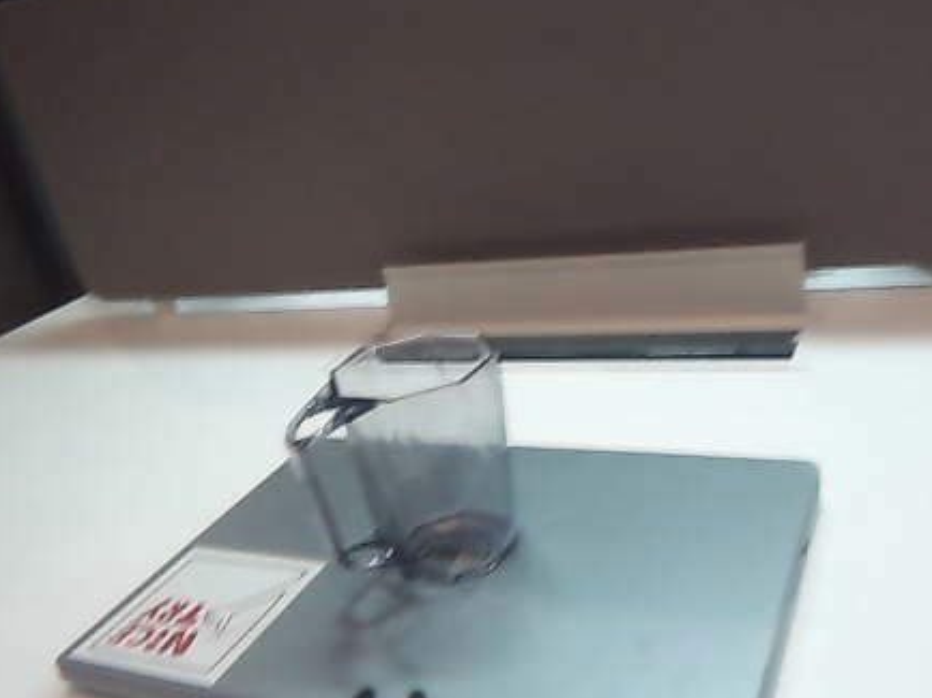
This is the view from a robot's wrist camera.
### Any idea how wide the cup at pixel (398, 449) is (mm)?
97

